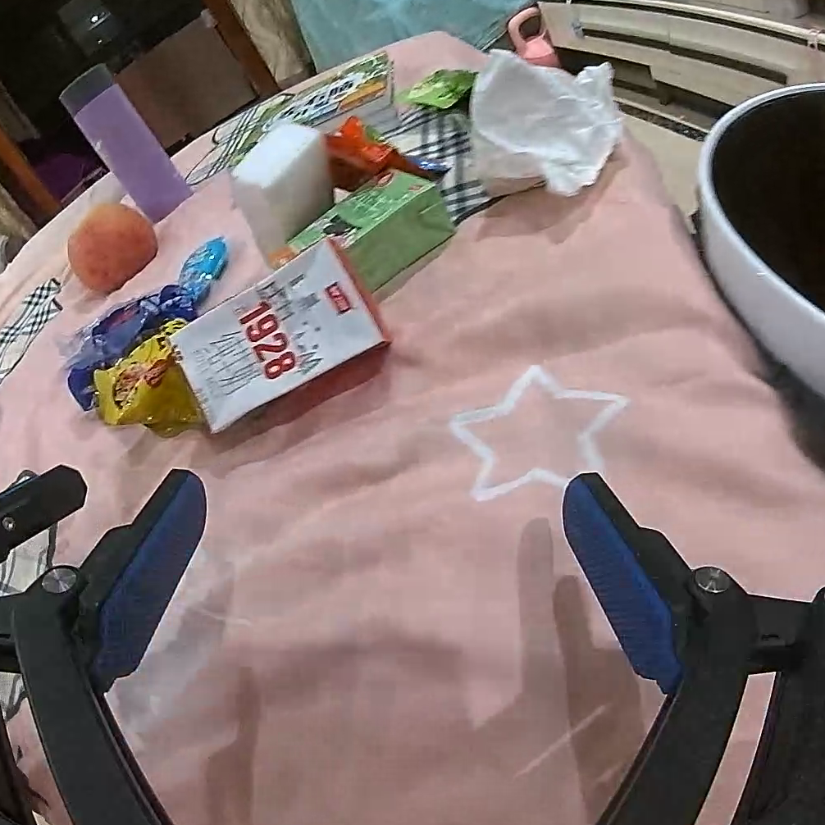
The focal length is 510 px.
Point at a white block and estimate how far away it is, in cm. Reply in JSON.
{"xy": [284, 185], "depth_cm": 24.0}
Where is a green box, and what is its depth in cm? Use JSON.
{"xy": [383, 226], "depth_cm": 23.5}
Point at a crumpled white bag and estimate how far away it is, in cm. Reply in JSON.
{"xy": [543, 124], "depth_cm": 22.0}
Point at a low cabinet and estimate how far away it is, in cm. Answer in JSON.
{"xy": [740, 21], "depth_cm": 68.4}
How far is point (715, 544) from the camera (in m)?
0.104
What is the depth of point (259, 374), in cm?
20.1
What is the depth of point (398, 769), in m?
0.100
